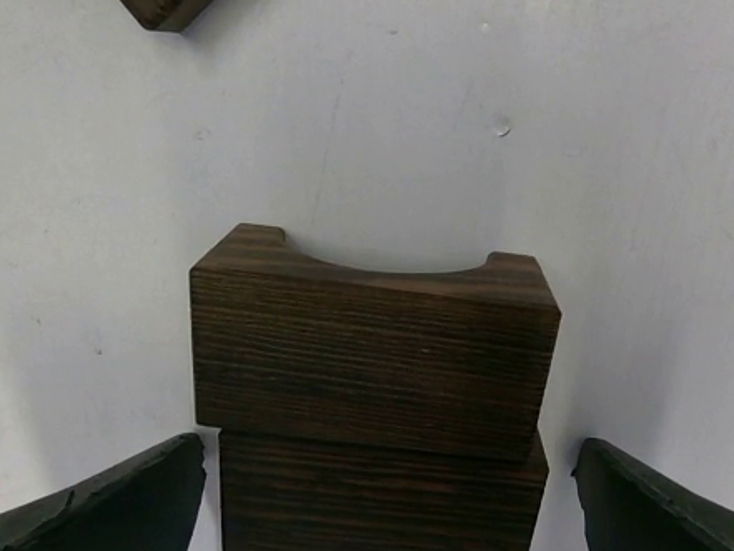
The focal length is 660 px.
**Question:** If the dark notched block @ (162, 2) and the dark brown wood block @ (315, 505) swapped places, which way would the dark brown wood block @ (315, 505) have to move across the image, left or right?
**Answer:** left

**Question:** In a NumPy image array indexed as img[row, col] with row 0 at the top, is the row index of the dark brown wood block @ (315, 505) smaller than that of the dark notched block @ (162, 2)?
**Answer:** no

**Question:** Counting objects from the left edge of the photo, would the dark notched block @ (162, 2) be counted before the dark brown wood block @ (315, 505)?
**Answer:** yes

